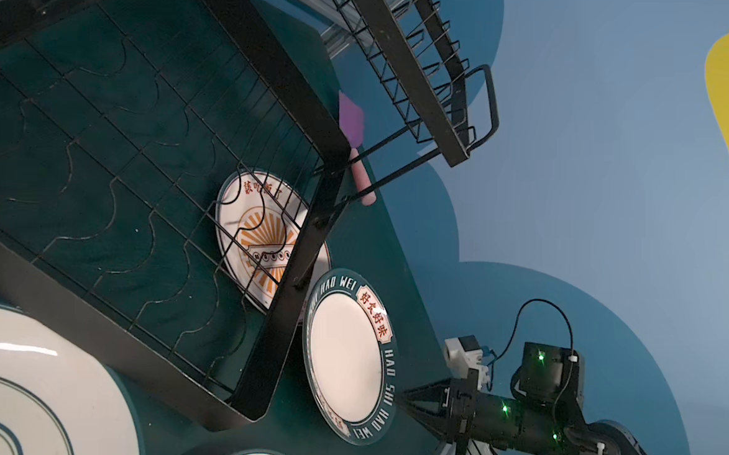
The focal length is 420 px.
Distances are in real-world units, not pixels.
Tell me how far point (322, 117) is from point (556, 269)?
46.9 cm

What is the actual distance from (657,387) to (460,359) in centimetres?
38.8

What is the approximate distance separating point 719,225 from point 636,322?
0.179 meters

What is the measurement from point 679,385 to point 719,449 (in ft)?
0.360

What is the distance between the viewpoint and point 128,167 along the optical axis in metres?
0.371

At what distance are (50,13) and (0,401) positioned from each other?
269 millimetres

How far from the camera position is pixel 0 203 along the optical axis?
282mm

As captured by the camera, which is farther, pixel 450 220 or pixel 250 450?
pixel 450 220

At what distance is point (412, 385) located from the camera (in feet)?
2.083

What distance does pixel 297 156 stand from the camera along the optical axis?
23.39 inches

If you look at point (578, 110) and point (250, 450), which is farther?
point (578, 110)

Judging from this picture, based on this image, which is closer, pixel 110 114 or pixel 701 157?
pixel 110 114

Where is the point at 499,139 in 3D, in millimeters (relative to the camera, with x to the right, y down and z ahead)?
(240, -138, 758)

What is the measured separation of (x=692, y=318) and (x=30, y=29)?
0.875 m

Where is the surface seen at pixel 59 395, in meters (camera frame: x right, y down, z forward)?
(-0.195, 0.101, 0.258)

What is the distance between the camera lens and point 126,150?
37.5 cm

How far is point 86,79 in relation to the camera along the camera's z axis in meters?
0.369

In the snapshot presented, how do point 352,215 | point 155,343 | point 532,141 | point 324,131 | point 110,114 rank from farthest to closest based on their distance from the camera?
point 532,141 → point 352,215 → point 324,131 → point 110,114 → point 155,343

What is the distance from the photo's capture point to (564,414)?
0.447 m

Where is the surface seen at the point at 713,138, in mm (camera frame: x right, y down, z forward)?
(511, -118, 624)

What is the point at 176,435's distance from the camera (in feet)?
1.033

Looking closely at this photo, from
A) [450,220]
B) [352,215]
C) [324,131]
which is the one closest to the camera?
[324,131]

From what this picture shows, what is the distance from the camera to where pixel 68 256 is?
302 millimetres
